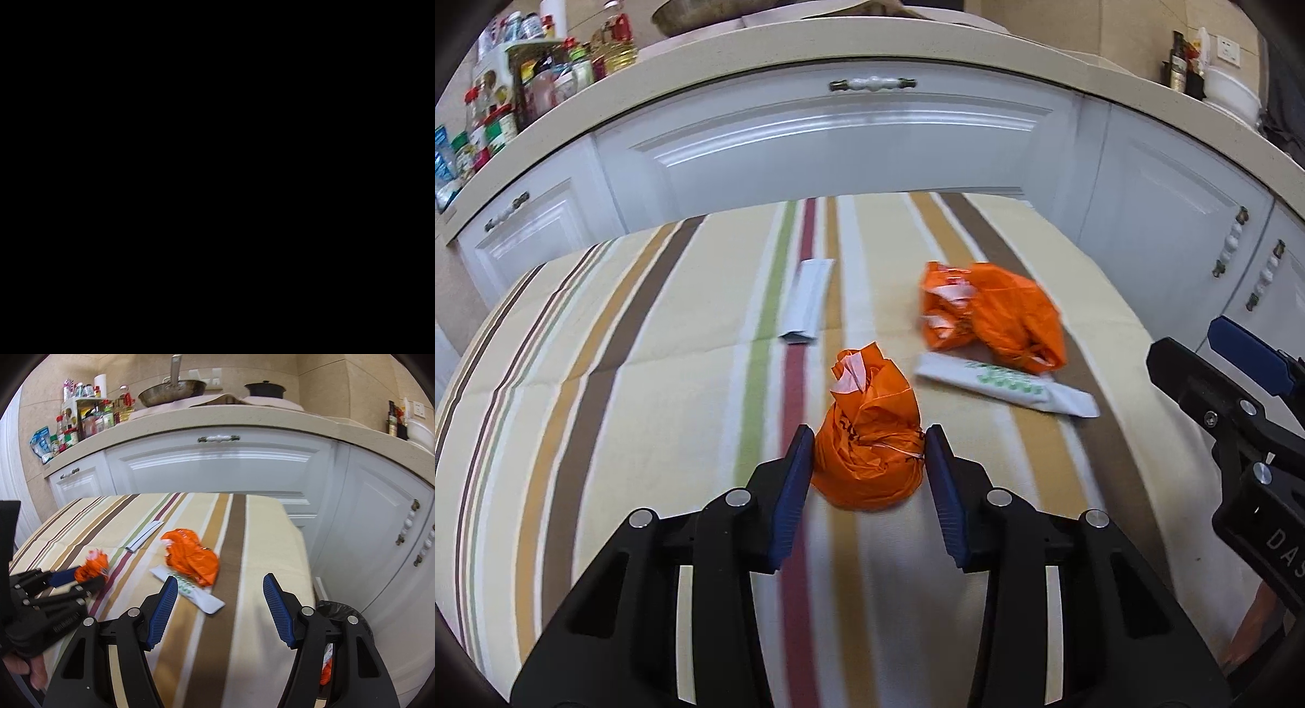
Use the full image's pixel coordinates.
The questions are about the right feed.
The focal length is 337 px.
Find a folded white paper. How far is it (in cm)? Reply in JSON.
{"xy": [808, 305], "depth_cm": 20.1}
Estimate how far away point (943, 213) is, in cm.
29.5
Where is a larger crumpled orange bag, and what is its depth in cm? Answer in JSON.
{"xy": [1000, 316], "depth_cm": 14.5}
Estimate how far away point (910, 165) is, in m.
0.457
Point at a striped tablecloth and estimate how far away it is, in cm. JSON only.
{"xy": [625, 382], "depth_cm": 16.8}
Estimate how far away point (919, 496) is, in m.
0.126
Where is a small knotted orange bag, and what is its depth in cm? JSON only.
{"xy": [870, 452], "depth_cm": 10.6}
